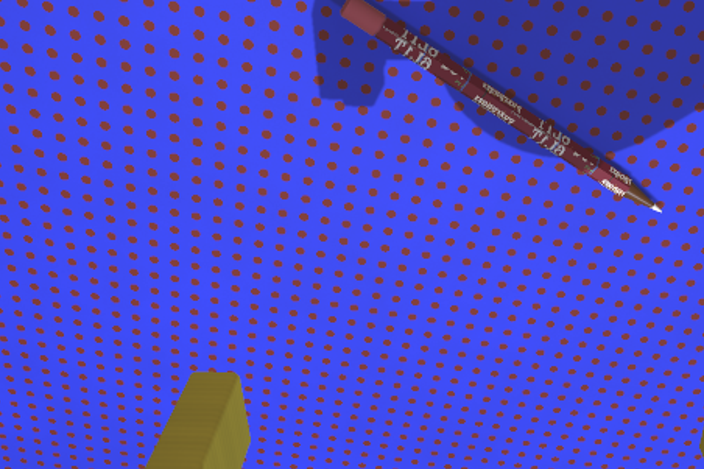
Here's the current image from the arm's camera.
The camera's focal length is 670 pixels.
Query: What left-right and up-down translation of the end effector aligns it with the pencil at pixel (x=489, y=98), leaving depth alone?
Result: It needs 0.7 cm right and 2.1 cm up.
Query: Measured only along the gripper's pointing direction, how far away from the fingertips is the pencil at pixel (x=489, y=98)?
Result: Approximately 11.7 cm.
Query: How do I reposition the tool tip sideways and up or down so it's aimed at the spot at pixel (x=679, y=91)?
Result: Just 7.4 cm right and 2.1 cm up.
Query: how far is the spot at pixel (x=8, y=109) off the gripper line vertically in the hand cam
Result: It's 1.2 cm up.
